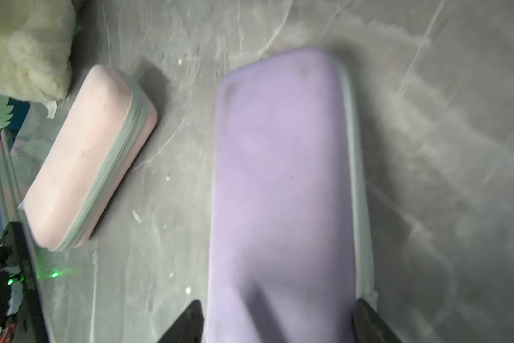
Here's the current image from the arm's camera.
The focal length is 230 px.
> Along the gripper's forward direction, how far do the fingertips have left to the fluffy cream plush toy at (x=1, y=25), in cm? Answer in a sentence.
To be level with the fluffy cream plush toy at (x=1, y=25), the gripper must still advance 24.1 cm.
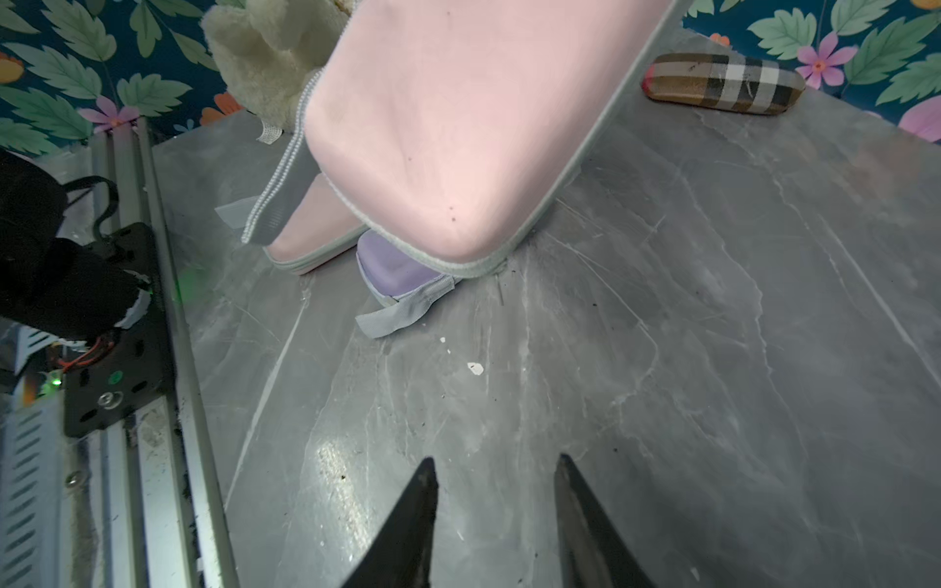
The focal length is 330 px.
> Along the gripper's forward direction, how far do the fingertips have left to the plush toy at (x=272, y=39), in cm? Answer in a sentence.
To be level with the plush toy at (x=272, y=39), the gripper must still advance 35.1 cm.
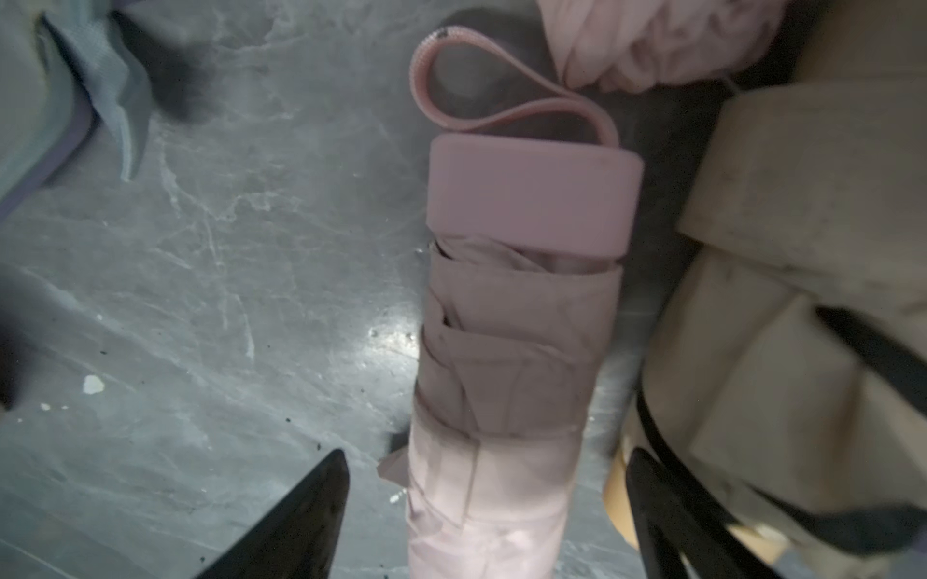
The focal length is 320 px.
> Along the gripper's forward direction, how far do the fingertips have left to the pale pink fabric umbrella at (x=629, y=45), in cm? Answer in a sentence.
To be level with the pale pink fabric umbrella at (x=629, y=45), the gripper must still advance 1.5 cm.
